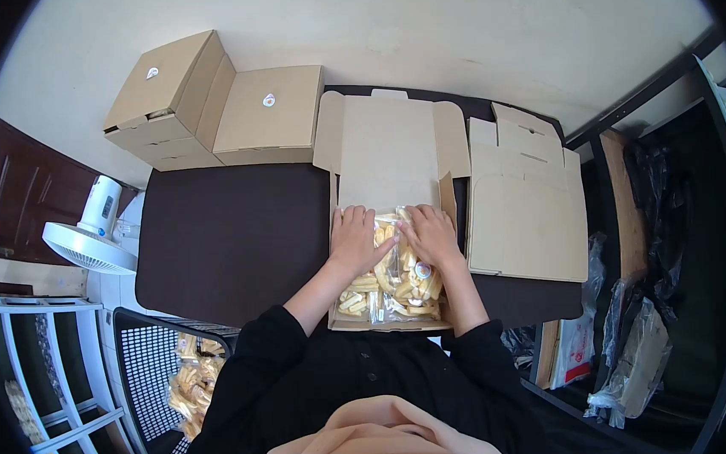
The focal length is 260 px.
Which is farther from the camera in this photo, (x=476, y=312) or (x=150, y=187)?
(x=150, y=187)

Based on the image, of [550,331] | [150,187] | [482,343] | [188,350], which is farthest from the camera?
[550,331]

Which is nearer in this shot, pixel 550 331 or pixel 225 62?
pixel 225 62

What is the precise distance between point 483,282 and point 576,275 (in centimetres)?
26.4

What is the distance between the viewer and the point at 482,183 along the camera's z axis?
0.491 metres

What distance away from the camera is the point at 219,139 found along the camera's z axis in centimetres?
45.3

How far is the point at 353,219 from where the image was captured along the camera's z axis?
1.400 feet

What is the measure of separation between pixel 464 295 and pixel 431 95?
1.508 feet

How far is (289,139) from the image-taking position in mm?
451

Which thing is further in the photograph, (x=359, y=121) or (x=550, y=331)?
(x=550, y=331)

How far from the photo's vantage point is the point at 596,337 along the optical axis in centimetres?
71.9

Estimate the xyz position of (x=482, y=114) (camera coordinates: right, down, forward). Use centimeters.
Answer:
(28.3, -26.8, 53.6)

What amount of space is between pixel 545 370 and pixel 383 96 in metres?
1.108

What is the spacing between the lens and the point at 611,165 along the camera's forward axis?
47.1 cm

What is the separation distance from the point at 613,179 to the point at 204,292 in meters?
1.044

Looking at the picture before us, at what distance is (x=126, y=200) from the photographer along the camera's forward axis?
1313mm

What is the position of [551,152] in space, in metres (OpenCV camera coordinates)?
(0.473, -0.191, 0.516)

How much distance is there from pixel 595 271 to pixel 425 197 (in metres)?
0.873

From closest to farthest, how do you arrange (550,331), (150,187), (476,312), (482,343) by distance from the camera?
(482,343), (476,312), (150,187), (550,331)

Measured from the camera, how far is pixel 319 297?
34.3 cm

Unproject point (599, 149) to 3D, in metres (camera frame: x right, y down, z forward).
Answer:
(0.697, -0.234, 0.509)

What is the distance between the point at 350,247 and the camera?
15.12 inches

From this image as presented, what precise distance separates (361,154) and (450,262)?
29.6cm
